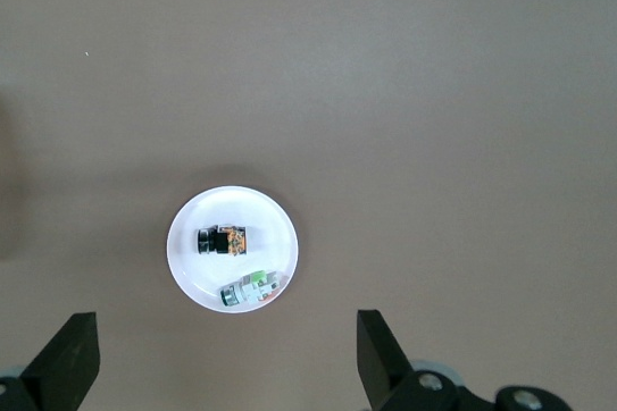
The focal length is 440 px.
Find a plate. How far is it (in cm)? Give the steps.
Position in the image: (201, 276)
Edge pixels: (167, 249), (297, 249)
Span in pixels = 297 - 167 = 130 px
True span ≈ 18.3 cm
Distance = focal length * true span / span in pixels = 440 * 18.3 / 130 = 61.9 cm
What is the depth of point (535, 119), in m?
0.608
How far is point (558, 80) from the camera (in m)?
0.602
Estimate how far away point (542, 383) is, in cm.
65.4
